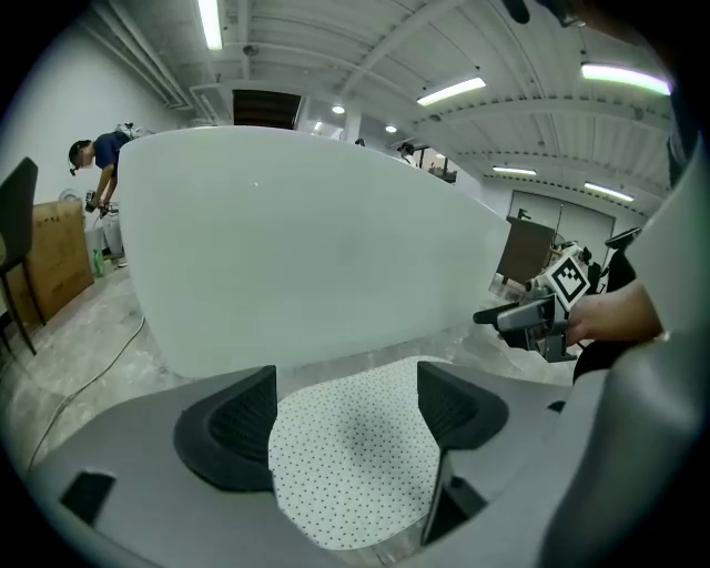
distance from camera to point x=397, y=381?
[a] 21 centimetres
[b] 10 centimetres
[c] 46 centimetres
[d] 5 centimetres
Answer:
c
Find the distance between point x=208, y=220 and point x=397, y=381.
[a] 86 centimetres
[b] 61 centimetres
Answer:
b
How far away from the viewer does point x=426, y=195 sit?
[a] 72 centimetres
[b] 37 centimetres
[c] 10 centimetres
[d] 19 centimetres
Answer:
b
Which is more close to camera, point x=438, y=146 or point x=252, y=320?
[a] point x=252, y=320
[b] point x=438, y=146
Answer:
a
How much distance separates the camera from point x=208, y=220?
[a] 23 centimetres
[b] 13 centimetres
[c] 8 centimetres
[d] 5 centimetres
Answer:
a
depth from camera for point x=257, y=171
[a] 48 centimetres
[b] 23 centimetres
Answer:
b
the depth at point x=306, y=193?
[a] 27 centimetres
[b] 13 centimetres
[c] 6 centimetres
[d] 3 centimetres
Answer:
a
